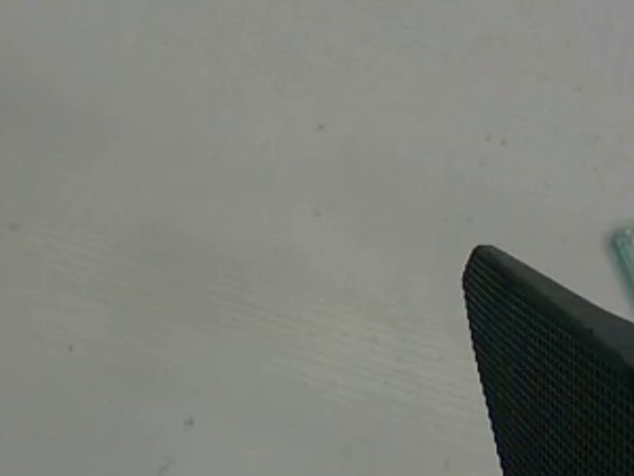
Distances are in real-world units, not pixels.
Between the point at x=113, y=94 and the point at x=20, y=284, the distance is 0.101 m.
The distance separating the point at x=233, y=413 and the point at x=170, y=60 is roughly 0.172 m.
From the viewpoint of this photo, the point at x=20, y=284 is 0.364 m away.
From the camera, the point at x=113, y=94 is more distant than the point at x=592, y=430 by 0.287 m.
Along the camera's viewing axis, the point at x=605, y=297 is 0.420 m out.
